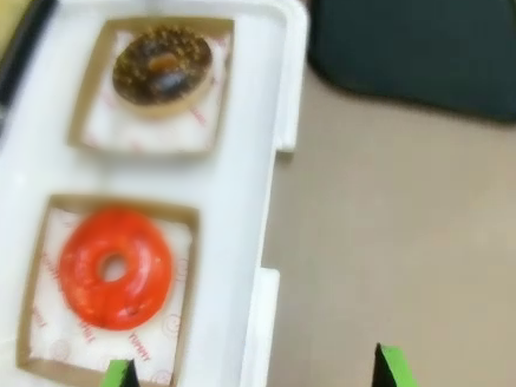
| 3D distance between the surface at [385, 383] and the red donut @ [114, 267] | 241 millimetres |
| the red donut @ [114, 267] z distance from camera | 313 millimetres |
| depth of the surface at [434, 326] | 322 millimetres |
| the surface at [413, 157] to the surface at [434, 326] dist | 149 millimetres |
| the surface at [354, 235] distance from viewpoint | 347 millimetres |
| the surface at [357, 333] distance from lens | 321 millimetres |
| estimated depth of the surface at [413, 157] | 371 millimetres |
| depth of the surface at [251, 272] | 331 millimetres |
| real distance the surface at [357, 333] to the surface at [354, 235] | 80 millimetres |
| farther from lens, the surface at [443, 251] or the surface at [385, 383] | the surface at [443, 251] |
